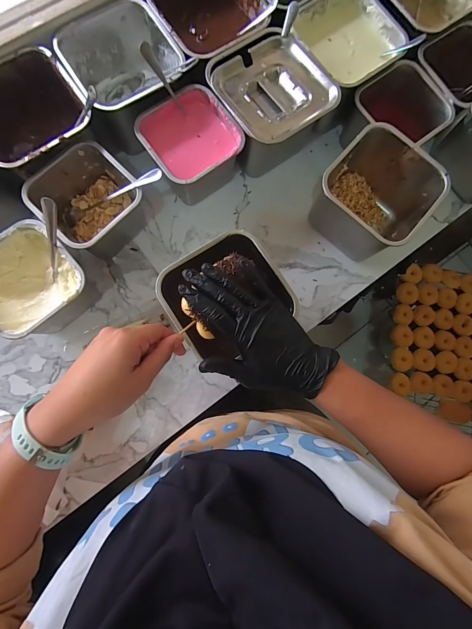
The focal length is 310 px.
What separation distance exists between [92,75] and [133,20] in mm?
97

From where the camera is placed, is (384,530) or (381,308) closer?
(384,530)

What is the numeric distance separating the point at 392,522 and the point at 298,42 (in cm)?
53.6

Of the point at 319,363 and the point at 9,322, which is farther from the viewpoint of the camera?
the point at 9,322

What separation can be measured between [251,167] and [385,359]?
105.1cm

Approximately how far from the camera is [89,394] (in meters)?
0.243

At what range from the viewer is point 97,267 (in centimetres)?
47.1

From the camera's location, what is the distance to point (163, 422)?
443 mm

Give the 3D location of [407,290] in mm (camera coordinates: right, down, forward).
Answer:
(575, -80, 1047)

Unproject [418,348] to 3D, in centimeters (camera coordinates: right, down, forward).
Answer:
(59.8, 11.2, 102.0)

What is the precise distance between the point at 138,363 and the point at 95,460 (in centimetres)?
25.0

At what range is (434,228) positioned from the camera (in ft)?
1.687

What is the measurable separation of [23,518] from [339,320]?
1263 millimetres

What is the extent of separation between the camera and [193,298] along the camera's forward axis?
11.96 inches

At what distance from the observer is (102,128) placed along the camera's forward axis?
0.461 metres

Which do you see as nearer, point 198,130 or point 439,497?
point 439,497

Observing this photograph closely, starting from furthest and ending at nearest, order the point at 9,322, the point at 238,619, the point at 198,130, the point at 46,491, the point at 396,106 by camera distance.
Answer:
the point at 396,106, the point at 198,130, the point at 9,322, the point at 46,491, the point at 238,619

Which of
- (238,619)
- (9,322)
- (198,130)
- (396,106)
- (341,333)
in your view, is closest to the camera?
(238,619)

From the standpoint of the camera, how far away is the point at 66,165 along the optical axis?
0.408m

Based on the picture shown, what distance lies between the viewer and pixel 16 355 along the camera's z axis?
444 mm

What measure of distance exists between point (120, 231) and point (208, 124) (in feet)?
0.654

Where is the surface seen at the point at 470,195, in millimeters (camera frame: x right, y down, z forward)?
(380, -193, 504)

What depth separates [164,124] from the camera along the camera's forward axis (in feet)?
1.375
